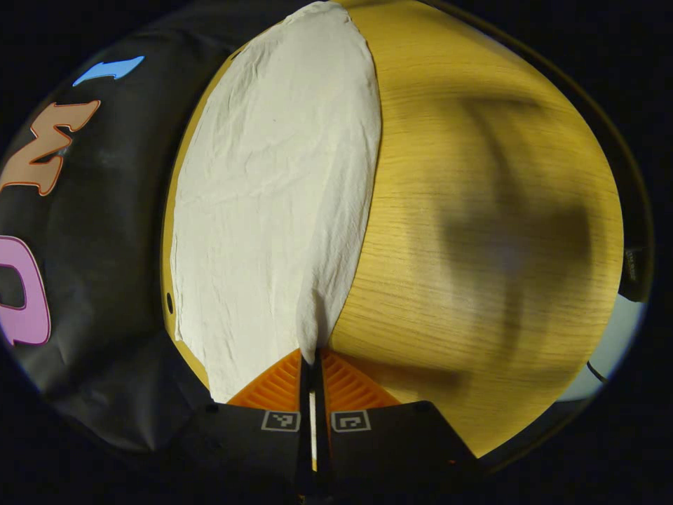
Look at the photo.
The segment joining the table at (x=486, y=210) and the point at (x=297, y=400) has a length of 12cm.
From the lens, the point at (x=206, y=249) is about 21cm away.
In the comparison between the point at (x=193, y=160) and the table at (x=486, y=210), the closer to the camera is the table at (x=486, y=210).
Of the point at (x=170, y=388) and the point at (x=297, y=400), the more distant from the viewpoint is the point at (x=170, y=388).
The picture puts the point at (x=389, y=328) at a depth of 10cm.
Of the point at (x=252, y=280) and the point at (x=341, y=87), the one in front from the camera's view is the point at (x=341, y=87).
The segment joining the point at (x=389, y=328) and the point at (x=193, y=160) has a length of 34cm.
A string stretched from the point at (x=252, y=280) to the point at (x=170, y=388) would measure 51cm.
